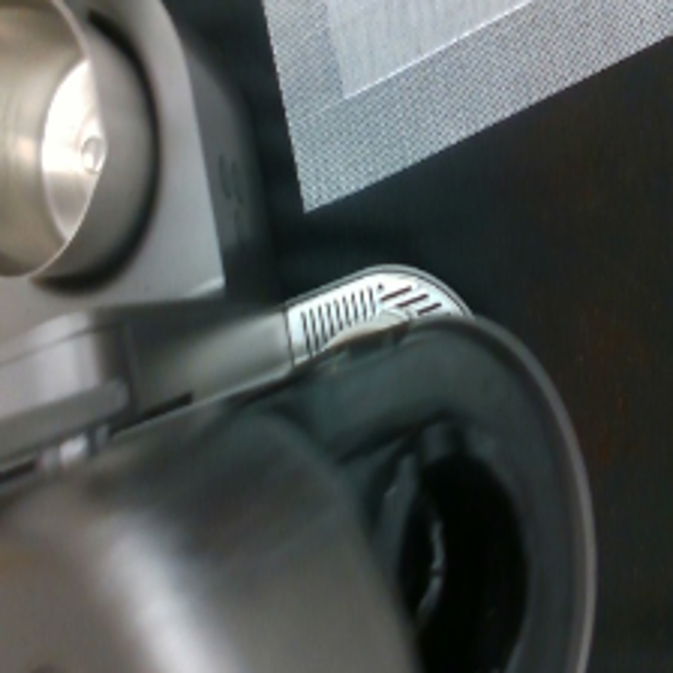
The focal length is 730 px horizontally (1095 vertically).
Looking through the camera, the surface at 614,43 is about 0.467 m away.
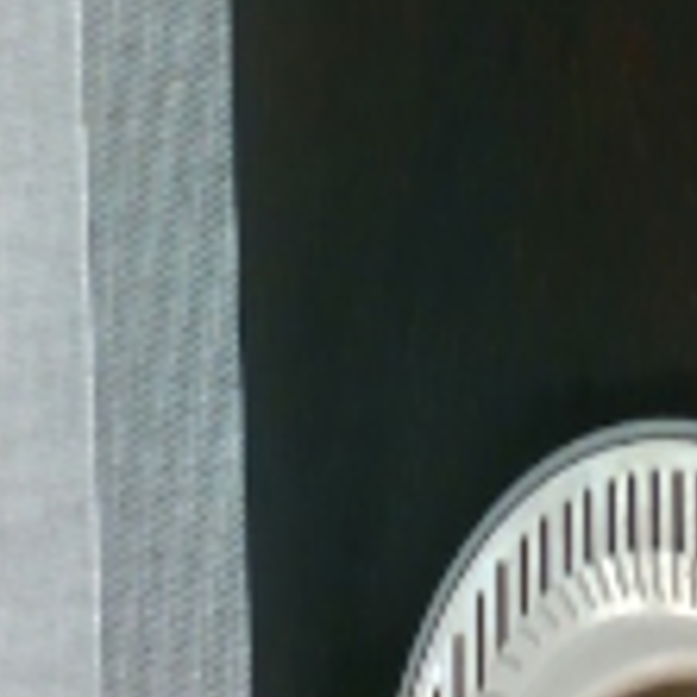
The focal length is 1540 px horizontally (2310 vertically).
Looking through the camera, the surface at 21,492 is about 0.436 m away.
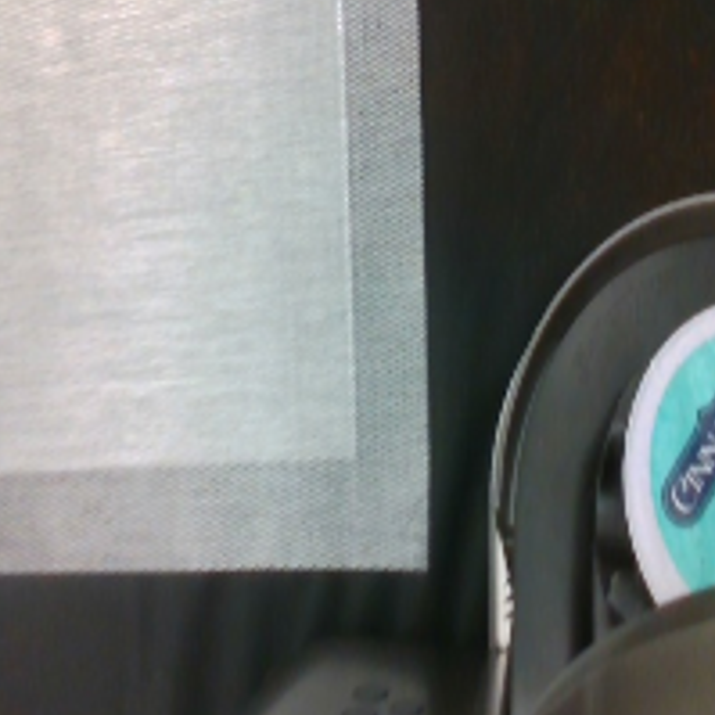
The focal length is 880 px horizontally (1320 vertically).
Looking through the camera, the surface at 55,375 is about 0.531 m away.
